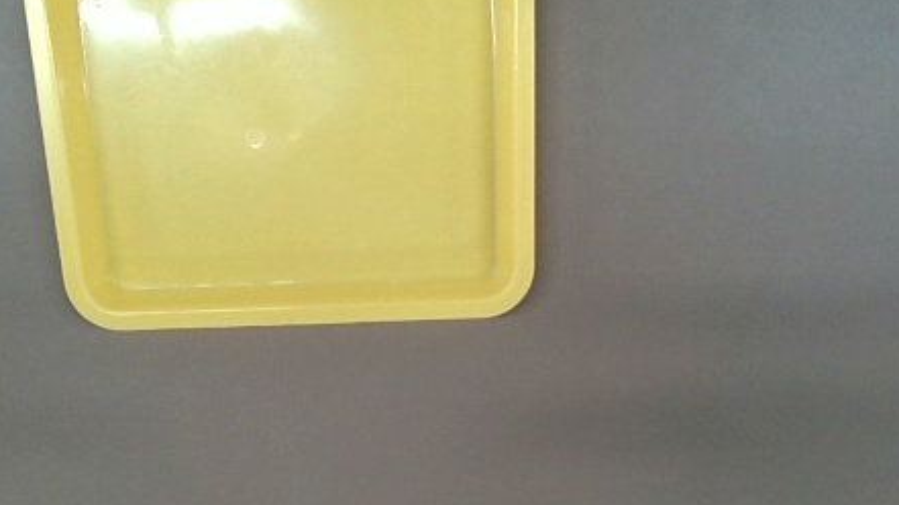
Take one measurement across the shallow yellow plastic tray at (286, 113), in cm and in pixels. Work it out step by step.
Real size ≈ 33.4 cm
Edge pixels: (44, 133), (533, 116)
Size in the image = √((533 - 44)² + (133 - 116)²) = 489 px
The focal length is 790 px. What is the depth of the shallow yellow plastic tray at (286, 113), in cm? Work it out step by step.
Distance = focal length × real size / size in the image = 790 × 33.4 / 489 = 54.0 cm
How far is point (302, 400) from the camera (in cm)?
60.8
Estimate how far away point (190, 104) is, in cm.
55.5
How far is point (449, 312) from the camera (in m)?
0.570
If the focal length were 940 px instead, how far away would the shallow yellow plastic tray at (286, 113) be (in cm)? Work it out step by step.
Distance = focal length × real size / size in the image = 940 × 33.4 / 489 = 64.2 cm
